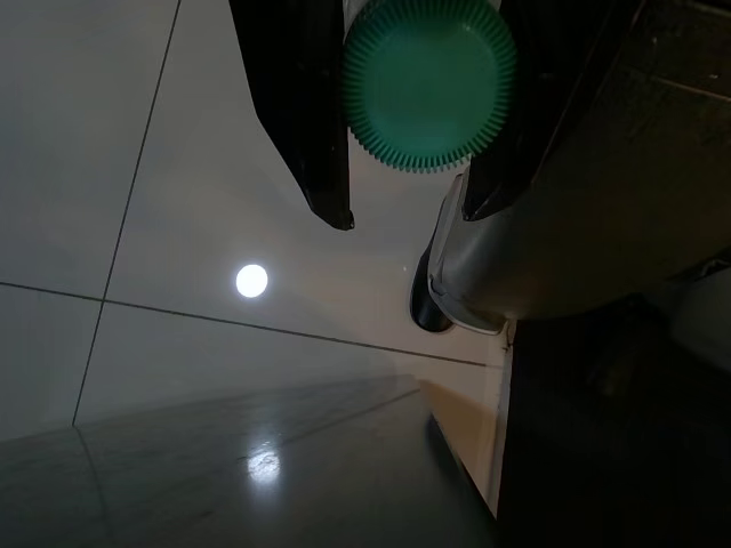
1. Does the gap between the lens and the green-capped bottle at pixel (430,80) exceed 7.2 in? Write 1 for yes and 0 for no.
0
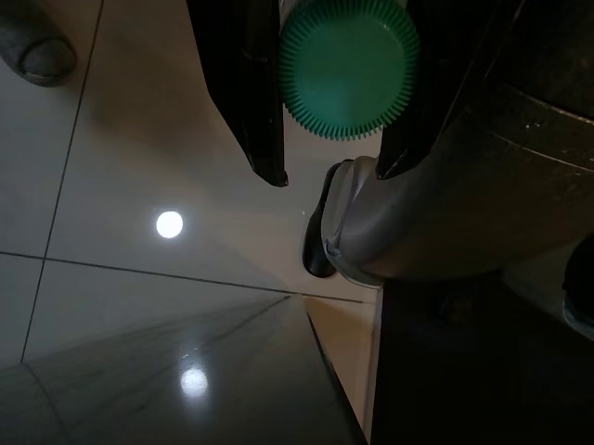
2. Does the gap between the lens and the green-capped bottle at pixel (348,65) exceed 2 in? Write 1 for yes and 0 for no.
1
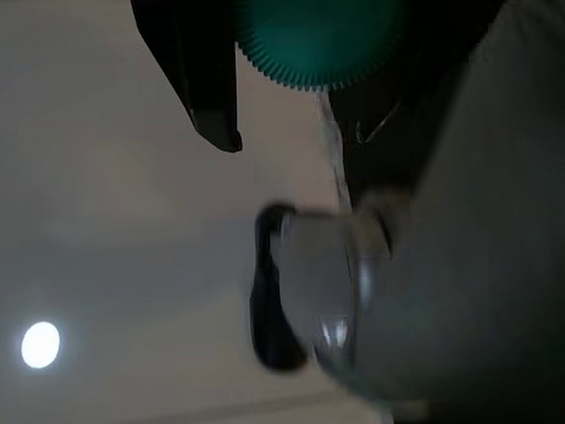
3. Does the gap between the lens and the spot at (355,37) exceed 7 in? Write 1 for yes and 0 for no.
0
